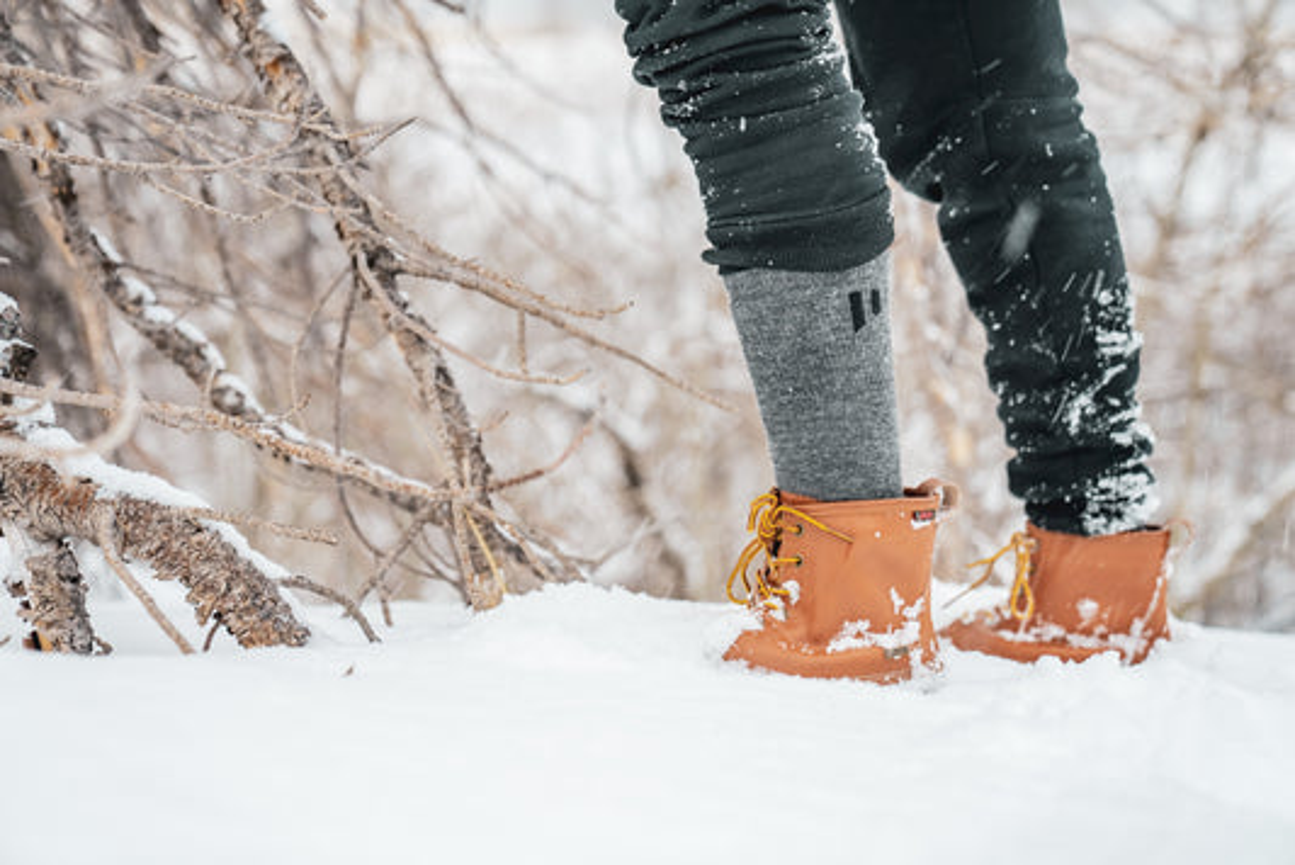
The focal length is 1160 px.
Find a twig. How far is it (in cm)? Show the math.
Position in the image: (134, 586)
Opposite edges: (100, 521), (185, 652)
Span in the image = √((185 − 100)² + (652 − 521)²) = 156 px
Real span ≈ 9.6 cm
Distance from the camera = focal length × real span ÷ span in the image = 1160 × 9.6 ÷ 156 = 71.4 cm
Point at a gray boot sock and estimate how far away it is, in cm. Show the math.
Position in the image: (822, 377)
Opposite edges: (798, 273), (851, 499)
Span in the image = √((851 − 798)² + (499 − 273)²) = 232 px
Real span ≈ 16.4 cm
Distance from the camera = focal length × real span ÷ span in the image = 1160 × 16.4 ÷ 232 = 82.0 cm
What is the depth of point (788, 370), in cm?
82.0
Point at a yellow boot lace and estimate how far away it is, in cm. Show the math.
Position in the image: (766, 545)
Opposite edges: (744, 603), (790, 506)
Span in the image = √((790 − 744)² + (603 − 506)²) = 107 px
Real span ≈ 8.1 cm
Distance from the camera = focal length × real span ÷ span in the image = 1160 × 8.1 ÷ 107 = 87.8 cm
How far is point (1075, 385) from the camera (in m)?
0.94
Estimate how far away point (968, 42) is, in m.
0.95
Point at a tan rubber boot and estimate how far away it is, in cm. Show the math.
Position in the image: (1075, 598)
Opposite edges: (943, 630), (1167, 574)
Span in the image = √((1167 − 943)² + (630 − 574)²) = 231 px
Real span ≈ 18.7 cm
Distance from the camera = focal length × real span ÷ span in the image = 1160 × 18.7 ÷ 231 = 93.9 cm
